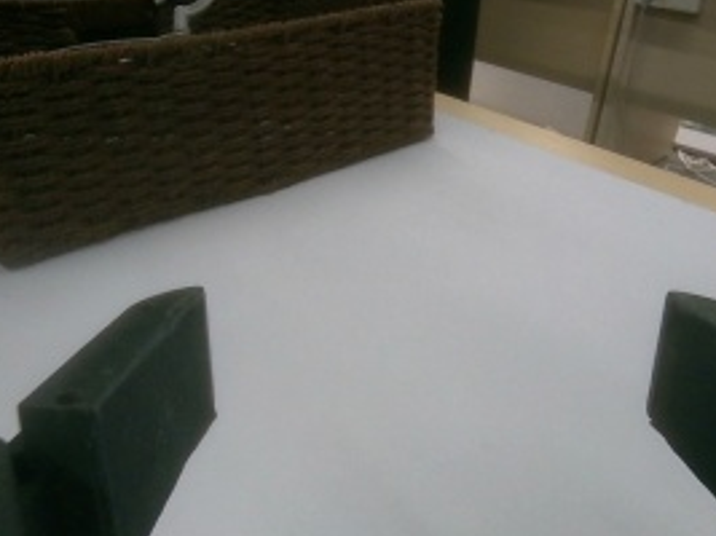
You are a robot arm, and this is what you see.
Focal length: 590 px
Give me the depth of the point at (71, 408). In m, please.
The point at (71, 408) sits about 0.064 m away.
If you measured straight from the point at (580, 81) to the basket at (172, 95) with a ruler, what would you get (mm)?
1721 mm or so.
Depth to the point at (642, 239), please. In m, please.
The depth is 0.401 m.
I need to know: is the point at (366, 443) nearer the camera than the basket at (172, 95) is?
yes
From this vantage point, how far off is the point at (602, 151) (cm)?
Roughly 58.6 cm.
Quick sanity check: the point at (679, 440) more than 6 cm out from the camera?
yes
